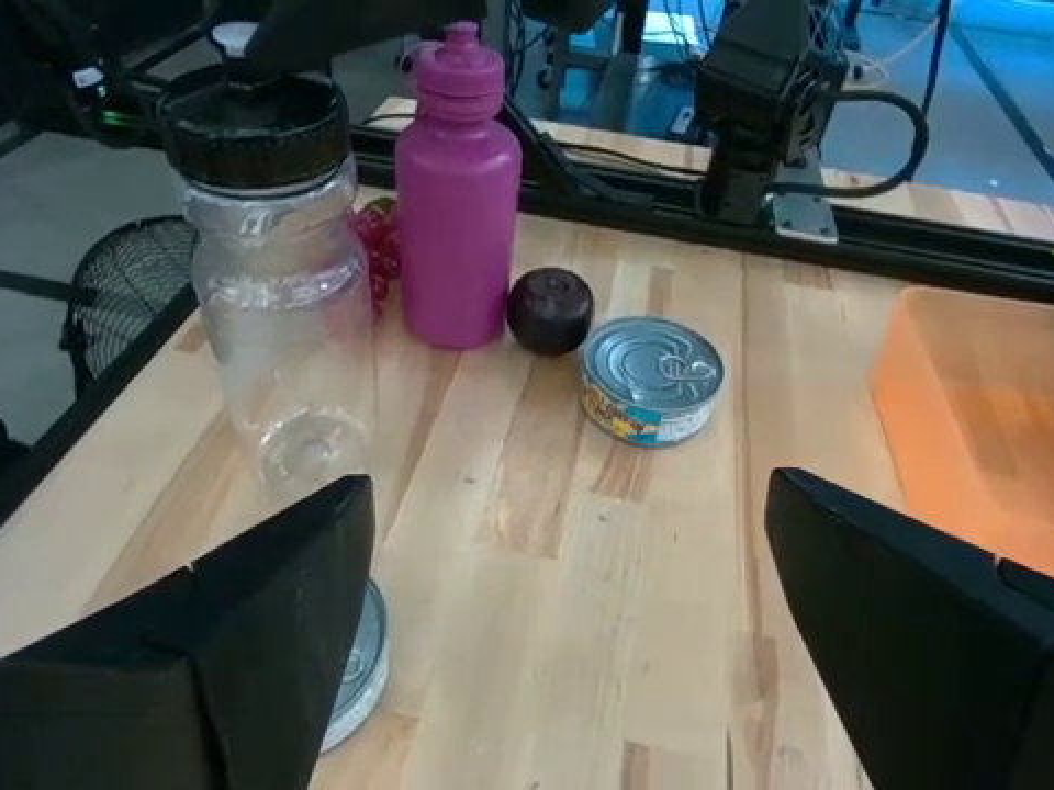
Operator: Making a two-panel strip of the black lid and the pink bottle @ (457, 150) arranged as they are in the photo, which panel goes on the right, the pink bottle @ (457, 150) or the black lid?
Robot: the pink bottle
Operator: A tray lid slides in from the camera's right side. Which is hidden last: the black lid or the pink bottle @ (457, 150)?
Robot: the black lid
